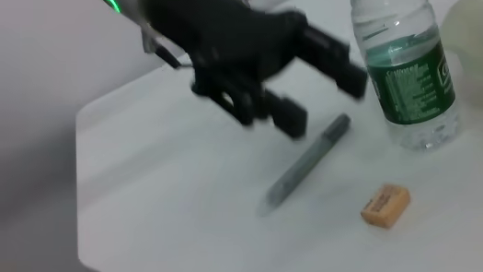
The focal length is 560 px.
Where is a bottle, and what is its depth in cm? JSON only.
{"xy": [400, 62], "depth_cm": 40.7}
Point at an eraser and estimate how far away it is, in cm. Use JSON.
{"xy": [385, 206], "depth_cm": 39.7}
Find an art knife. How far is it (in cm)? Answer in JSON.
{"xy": [305, 164], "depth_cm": 48.2}
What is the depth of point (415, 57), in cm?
40.6
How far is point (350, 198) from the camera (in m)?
0.436
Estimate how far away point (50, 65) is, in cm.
82.0
